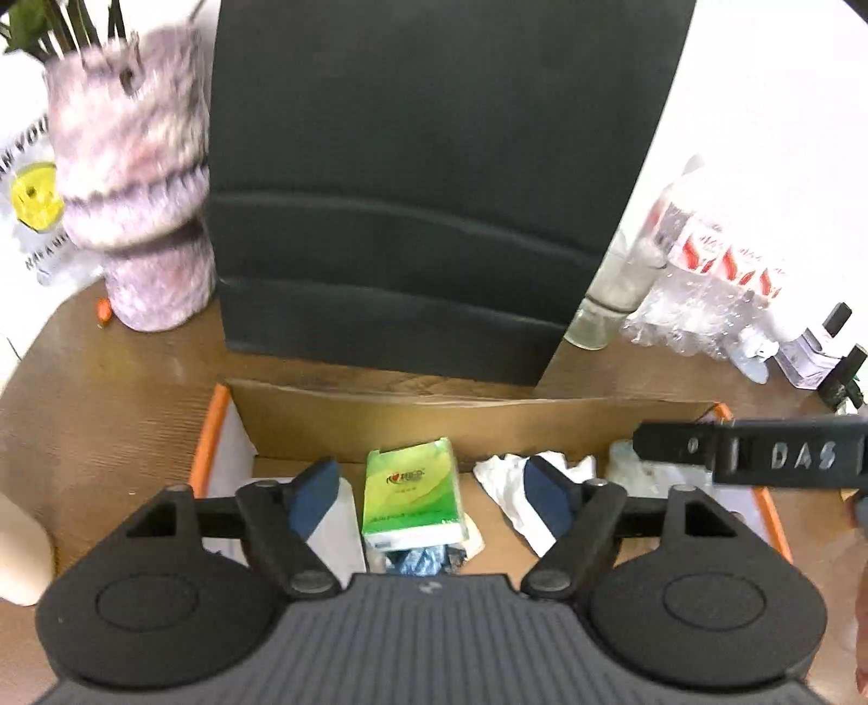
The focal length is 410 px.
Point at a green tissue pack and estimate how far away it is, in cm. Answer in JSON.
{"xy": [410, 494], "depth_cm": 19.6}
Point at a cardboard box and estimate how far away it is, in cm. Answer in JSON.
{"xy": [434, 421], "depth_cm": 21.9}
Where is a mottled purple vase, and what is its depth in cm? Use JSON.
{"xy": [136, 185], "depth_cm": 18.6}
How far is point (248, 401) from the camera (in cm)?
19.2
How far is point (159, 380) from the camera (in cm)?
25.5
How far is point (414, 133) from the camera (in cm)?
19.1
